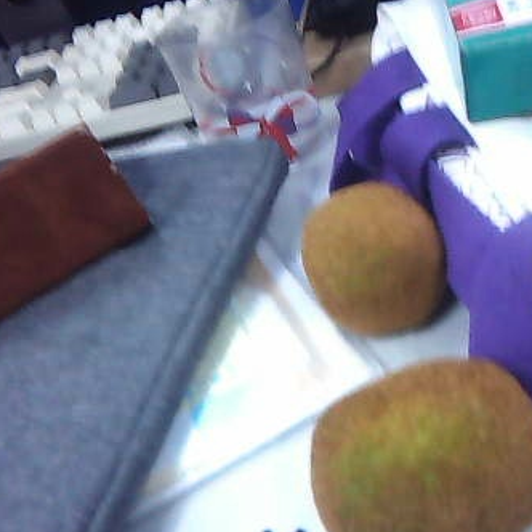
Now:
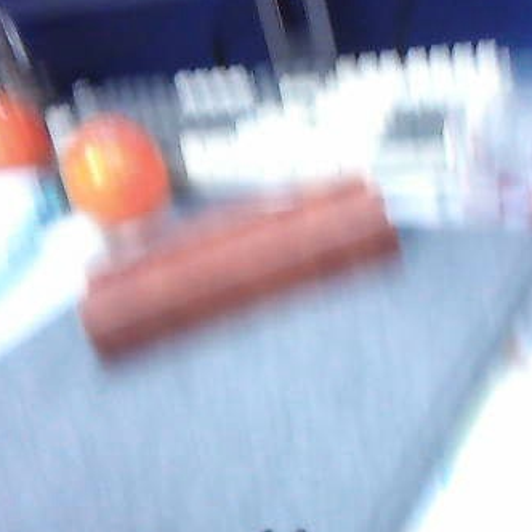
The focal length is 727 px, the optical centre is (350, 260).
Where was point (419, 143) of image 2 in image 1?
[158, 104]
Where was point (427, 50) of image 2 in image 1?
[166, 6]
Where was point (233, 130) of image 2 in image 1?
out of view
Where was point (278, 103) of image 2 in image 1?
[15, 87]
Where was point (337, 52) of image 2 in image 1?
[72, 23]
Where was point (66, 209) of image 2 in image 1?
out of view
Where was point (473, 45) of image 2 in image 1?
out of view
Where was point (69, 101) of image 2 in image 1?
out of view
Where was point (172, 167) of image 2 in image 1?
out of view
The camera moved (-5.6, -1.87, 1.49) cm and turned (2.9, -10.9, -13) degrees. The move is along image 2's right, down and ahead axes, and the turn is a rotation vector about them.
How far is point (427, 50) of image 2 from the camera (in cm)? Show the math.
Same point in image 1: (166, 6)
Lens distortion: small
Without the rotation = (166, 6) rotated by (-2.9, 10.9, 13) degrees = (364, 33)
Parallax in x = 364 − 427 = -63 px
Pixels from centre = 364 − 350 = 14 px
Depth = (focal length × move right − pixels from centre × move ahead) ÷ parallax = (727 × (-5.6) − 14 × 1.49) ÷ (-63) = (-4071.2 − 20.86) ÷ (-63) = -4092.06 ÷ (-63) = 65.0 cm
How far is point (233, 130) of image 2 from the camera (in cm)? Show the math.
Same point in image 1: out of view, so can't triangulate
Depth by eye ≈ 58.5 cm
